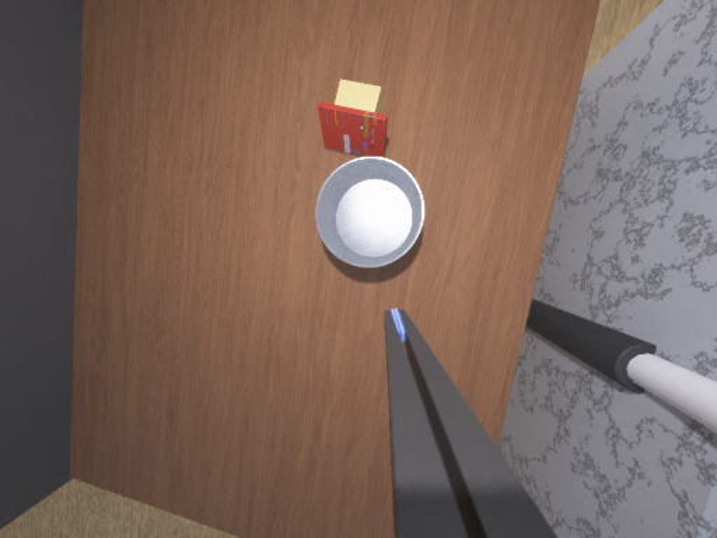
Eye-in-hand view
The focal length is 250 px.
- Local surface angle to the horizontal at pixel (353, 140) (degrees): 62 deg
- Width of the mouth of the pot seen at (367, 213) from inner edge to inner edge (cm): 17.7 cm
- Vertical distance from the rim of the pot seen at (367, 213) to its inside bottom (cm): 8.1 cm
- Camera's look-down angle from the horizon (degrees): 80 deg
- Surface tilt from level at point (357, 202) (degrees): 0 deg
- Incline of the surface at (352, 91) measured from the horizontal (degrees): 0 deg
